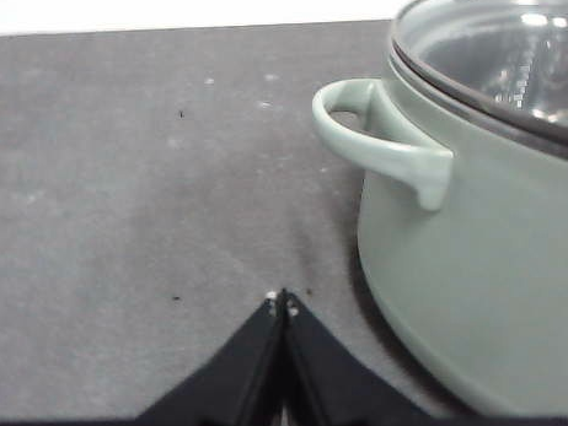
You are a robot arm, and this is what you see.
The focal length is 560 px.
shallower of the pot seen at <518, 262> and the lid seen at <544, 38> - The pot.
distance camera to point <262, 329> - 11 cm.
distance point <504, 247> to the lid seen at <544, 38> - 19 cm.
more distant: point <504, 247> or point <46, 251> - Point <46, 251>.
